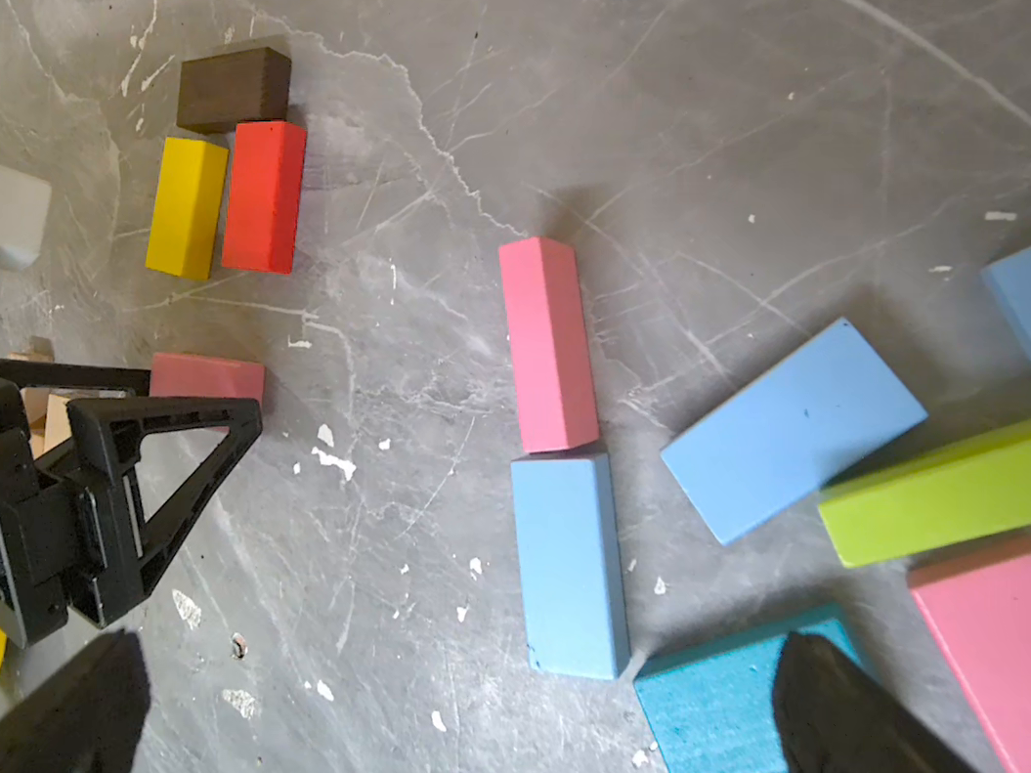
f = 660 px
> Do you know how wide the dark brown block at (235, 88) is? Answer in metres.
about 0.03 m
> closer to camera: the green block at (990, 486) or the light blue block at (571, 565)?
the green block
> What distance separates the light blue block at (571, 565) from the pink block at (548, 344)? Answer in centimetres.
about 6 cm
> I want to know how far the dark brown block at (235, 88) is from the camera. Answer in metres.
about 0.30 m
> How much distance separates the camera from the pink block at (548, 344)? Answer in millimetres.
about 197 mm
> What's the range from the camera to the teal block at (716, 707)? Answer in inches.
about 7 in
